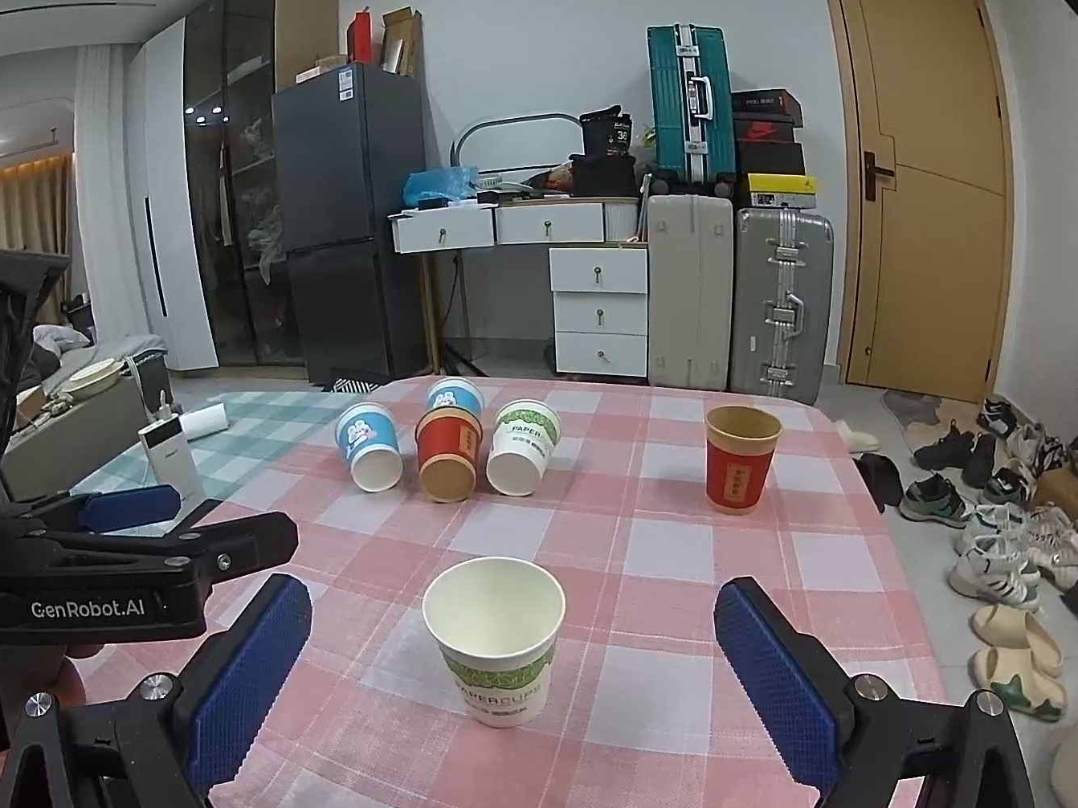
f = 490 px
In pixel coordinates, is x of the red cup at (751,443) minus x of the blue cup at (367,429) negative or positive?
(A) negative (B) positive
B
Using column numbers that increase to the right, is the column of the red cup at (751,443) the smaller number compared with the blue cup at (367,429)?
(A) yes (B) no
B
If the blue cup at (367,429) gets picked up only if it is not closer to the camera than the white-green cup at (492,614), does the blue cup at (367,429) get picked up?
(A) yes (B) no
A
